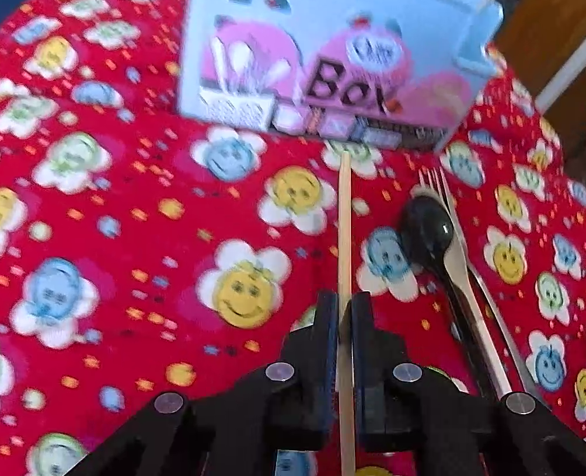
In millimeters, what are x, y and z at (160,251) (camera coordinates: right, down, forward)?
(-59, 7, 152)

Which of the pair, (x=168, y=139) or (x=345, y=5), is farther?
(x=168, y=139)

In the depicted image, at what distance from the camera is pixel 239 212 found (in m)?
0.170

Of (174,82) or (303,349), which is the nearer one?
(303,349)

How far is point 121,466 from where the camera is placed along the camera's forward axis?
5.6 cm

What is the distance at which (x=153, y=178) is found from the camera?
0.168m

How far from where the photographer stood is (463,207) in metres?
0.210

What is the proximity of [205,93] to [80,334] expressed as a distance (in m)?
0.137

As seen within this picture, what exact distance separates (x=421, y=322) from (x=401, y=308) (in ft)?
0.040

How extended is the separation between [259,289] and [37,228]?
0.110 meters

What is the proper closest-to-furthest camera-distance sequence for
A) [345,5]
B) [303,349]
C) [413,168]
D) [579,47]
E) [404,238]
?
[303,349] < [345,5] < [404,238] < [413,168] < [579,47]

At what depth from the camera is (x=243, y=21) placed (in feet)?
0.489

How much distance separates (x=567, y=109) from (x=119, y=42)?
1.480 metres

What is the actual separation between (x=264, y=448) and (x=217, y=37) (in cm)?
17.0

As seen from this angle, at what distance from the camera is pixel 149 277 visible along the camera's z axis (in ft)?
0.478

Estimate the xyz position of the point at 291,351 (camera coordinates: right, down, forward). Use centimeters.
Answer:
(-0.1, 3.1, 9.4)

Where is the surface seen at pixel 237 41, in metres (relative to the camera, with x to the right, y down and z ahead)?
(-0.030, -0.095, 0.157)

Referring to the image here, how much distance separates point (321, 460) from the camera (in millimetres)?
122

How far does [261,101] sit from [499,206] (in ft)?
0.568

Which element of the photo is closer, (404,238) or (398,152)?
(404,238)

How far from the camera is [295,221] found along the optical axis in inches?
6.84

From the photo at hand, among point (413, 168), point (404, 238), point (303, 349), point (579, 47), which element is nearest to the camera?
point (303, 349)

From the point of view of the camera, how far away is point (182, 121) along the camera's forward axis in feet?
0.626
